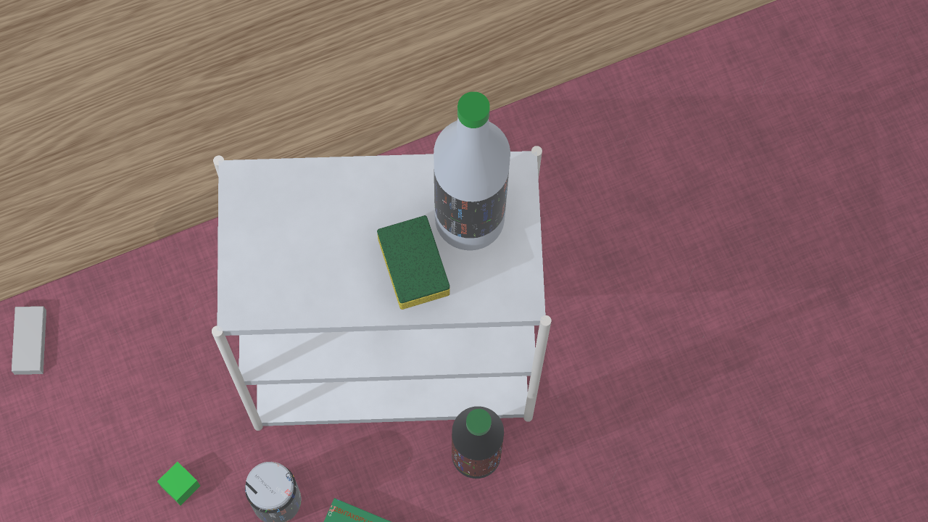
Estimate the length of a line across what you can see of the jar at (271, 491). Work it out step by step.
Actual size ≈ 6.7 cm
Endpoints: (245, 491), (299, 491)
Apparent size = 299 - 245 = 54 px
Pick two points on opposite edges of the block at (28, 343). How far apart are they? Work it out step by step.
Actual size ≈ 8.9 cm
Endpoints: (27, 373), (30, 307)
Apparent size = √((30 - 27)² + (373 - 307)²) = 66 px
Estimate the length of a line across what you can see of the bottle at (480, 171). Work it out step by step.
Actual size ≈ 7.4 cm
Endpoints: (433, 171), (508, 171)
Apparent size = 508 - 433 = 75 px
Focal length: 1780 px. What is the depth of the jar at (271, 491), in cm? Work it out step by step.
Depth = focal length · actual size / apparent size = 1780 · 6.7 / 54 = 220.9 cm
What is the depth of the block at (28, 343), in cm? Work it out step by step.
Depth = focal length · actual size / apparent size = 1780 · 8.9 / 66 = 240.0 cm
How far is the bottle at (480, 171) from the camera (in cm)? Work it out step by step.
Depth = focal length · actual size / apparent size = 1780 · 7.4 / 75 = 175.6 cm
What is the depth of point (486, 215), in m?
1.830
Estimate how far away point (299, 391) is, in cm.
230.4
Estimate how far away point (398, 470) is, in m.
2.289
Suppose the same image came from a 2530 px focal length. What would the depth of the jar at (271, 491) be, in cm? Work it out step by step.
Depth = focal length · actual size / apparent size = 2530 · 6.7 / 54 = 313.9 cm
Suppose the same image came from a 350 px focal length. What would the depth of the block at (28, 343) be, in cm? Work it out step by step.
Depth = focal length · actual size / apparent size = 350 · 8.9 / 66 = 47.2 cm
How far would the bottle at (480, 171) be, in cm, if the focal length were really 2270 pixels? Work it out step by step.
Depth = focal length · actual size / apparent size = 2270 · 7.4 / 75 = 224.0 cm
